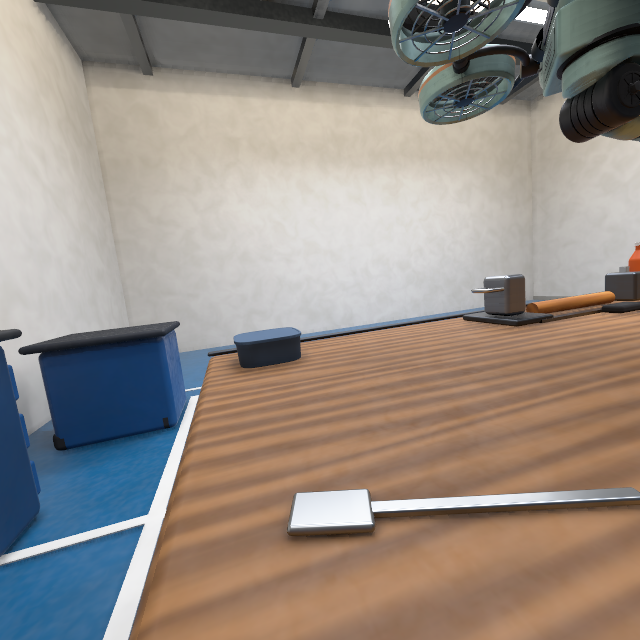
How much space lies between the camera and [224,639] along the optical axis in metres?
0.196

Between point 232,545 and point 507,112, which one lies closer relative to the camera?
point 232,545

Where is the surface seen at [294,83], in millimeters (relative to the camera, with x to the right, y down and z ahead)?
(-508, -4713, 6014)

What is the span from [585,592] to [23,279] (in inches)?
160.56

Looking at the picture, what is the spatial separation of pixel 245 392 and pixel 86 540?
56.93 inches

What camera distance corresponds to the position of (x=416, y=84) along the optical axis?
6.448 meters

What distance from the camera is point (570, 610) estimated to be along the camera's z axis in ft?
0.631

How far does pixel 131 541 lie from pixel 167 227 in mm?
5507

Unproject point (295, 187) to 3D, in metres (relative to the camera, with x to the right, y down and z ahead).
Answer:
(-0.513, -2.772, 6.314)

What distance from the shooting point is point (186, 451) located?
0.446m

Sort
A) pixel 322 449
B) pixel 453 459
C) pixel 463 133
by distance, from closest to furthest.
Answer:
1. pixel 453 459
2. pixel 322 449
3. pixel 463 133

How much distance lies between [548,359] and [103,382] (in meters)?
2.765

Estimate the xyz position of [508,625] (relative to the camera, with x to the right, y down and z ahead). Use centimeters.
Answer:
(11.7, 19.0, 18.8)

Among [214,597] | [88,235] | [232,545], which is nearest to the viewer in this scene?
[214,597]

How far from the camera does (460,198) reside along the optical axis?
24.622ft

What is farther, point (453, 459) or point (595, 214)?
point (595, 214)

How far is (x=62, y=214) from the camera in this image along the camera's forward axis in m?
3.781

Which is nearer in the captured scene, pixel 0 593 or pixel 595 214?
pixel 0 593

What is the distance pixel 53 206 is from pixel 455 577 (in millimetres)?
4952

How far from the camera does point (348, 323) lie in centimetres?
692.8

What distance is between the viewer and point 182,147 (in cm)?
564.9

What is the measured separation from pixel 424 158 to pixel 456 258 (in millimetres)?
2513

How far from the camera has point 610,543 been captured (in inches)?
9.21
